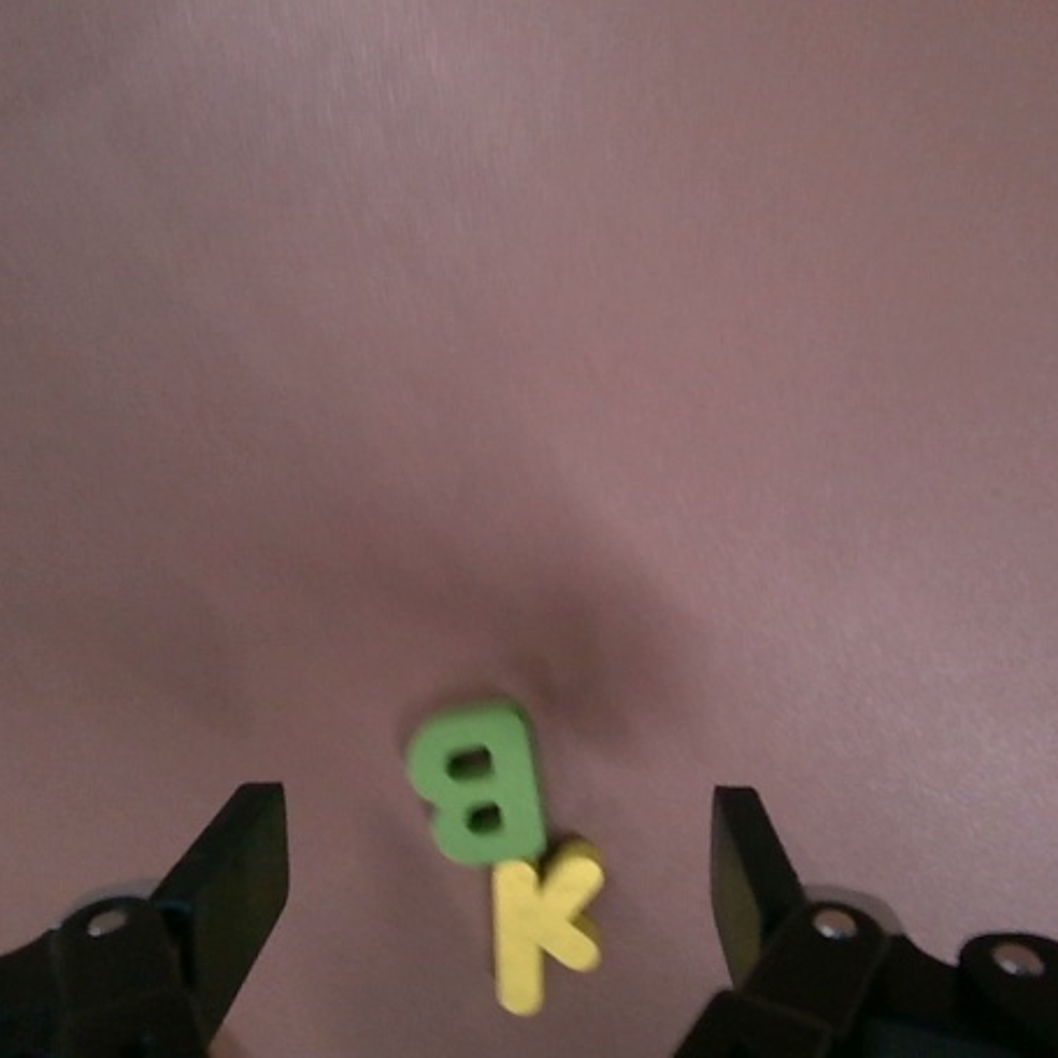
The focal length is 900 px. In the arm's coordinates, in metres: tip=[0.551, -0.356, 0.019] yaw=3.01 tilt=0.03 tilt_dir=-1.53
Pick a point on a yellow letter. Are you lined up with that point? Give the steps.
Yellow letter: pixel (538, 908)
Going straight down, the gripper lands at: (503, 813)
Gap right in the image ≈ 0.007 m
Gap up in the image ≈ -0.020 m
Image right, in the arm's axes = (cos(yaw), sin(yaw)) = (cos(3.01), sin(3.01)) = (-0.991, 0.131)
Image up, in the arm's axes = (-sin(yaw), cos(yaw)) = (-0.131, -0.991)
Move = gap right * image right + gap up * image up = 0.007 * (-0.991, 0.131) + (-0.020) * (-0.131, -0.991) = (-0.004, 0.021) m
Target = tip + move = (0.551, -0.356) + (-0.004, 0.021) = (0.547, -0.335) m
Distance to move = sqrt((-0.004)^2 + 0.021^2) = 0.021 m
Lined up (within 0.02 m)? 0.021 >= 0.02, so no
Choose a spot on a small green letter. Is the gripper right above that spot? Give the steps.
Small green letter: pixel (470, 761)
Going straight down, the gripper lands at: (503, 813)
Gap right in the image ≈ -0.006 m
Gap up in the image ≈ 0.009 m
Image right, in the arm's axes = (cos(yaw), sin(yaw)) = (cos(3.01), sin(3.01)) = (-0.991, 0.131)
Image up, in the arm's axes = (-sin(yaw), cos(yaw)) = (-0.131, -0.991)
Move = gap right * image right + gap up * image up = -0.006 * (-0.991, 0.131) + 0.009 * (-0.131, -0.991) = (0.005, -0.010) m
Target = tip + move = (0.551, -0.356) + (0.005, -0.010) = (0.556, -0.366) m
Distance to move = sqrt(0.005^2 + (-0.010)^2) = 0.011 m
Lined up (within 0.02 m)? 0.011 < 0.02, so yes
